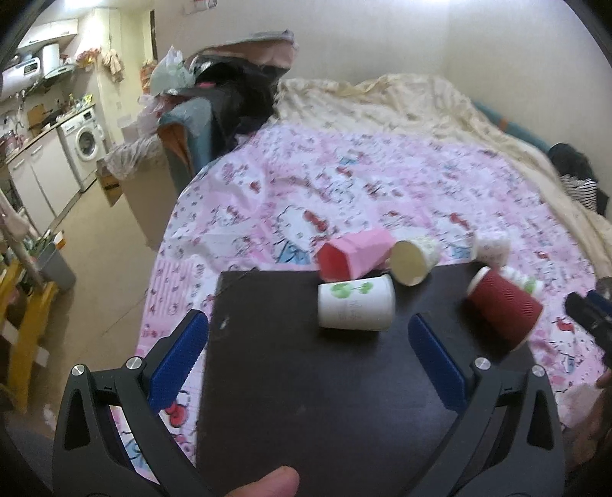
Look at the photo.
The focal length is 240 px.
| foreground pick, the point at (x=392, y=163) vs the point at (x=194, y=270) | the point at (x=194, y=270) |
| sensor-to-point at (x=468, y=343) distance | 10.0 inches |
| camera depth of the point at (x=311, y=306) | 11.9 inches |
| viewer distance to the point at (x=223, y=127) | 22.8 inches |
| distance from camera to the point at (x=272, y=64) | 33.6 inches |
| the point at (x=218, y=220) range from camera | 15.7 inches |
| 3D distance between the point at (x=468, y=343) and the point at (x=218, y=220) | 17.8 inches |
